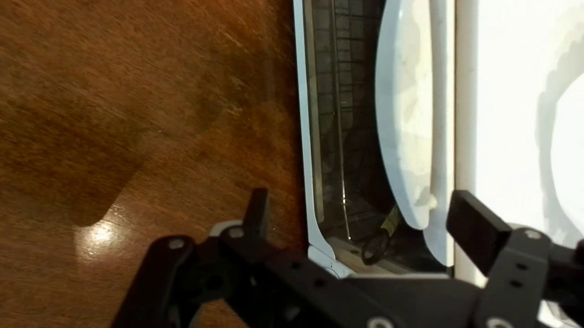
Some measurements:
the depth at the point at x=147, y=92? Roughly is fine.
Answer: 28 cm.
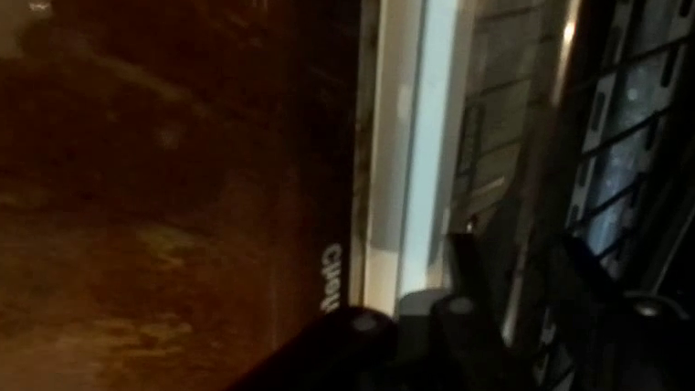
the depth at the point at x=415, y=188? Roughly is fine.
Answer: 17 cm.
